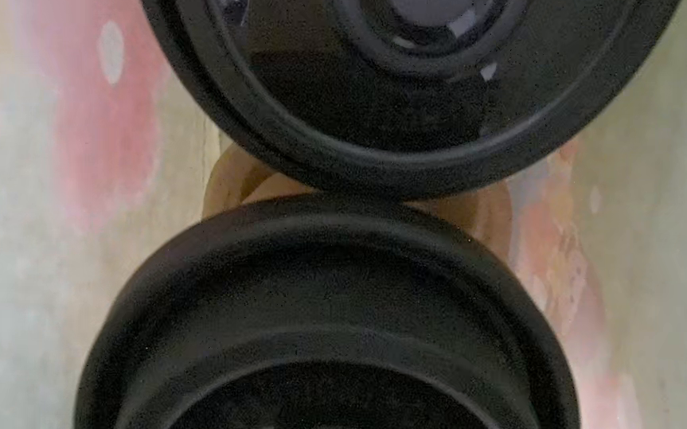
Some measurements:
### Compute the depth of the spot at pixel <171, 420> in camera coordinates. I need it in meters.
0.067 meters

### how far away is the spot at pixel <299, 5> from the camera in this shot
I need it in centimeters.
7.1 centimeters

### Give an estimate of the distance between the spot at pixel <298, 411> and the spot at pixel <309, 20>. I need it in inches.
1.9 inches

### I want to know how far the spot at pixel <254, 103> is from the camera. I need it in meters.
0.078 meters

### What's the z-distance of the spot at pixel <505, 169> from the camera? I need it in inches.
3.4 inches

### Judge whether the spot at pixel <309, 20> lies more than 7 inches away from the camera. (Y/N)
N

